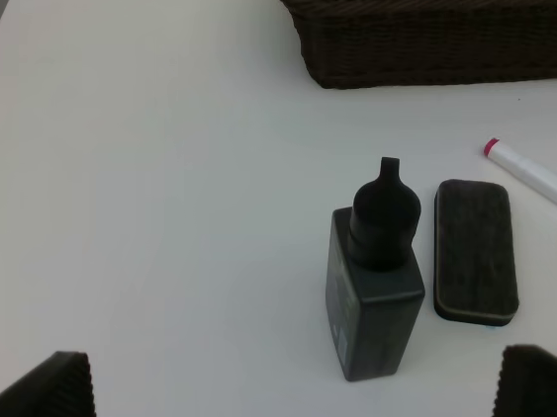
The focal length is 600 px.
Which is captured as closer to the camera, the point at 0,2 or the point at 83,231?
the point at 83,231

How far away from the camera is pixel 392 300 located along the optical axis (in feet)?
0.972

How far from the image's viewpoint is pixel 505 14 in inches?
18.59

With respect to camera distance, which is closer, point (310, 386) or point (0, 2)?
point (310, 386)

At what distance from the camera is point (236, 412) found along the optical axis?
0.369 meters

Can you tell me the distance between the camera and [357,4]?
1.460ft

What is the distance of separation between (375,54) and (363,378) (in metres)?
0.266

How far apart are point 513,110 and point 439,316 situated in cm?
21.4

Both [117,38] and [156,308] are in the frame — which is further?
[117,38]

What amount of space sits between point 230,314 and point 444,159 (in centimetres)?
21.6

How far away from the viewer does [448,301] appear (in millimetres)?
391

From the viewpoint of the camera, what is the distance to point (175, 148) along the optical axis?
1.638ft

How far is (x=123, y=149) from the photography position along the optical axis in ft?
1.638

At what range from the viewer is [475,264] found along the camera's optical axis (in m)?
0.403

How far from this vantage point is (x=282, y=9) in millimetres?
606

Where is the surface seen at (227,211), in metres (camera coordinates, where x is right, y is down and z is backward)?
(-0.039, 0.003, -0.460)

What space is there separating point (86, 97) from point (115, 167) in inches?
3.56

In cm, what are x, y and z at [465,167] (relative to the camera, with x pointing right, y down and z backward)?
(14.8, -3.3, -48.2)

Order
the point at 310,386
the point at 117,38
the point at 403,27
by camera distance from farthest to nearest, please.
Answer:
the point at 117,38
the point at 403,27
the point at 310,386

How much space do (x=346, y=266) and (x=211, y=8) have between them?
0.394 meters

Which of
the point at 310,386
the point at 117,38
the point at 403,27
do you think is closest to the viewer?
the point at 310,386

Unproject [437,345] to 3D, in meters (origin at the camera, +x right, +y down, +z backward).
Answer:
(0.103, 0.089, -0.392)

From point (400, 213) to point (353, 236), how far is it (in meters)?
0.029
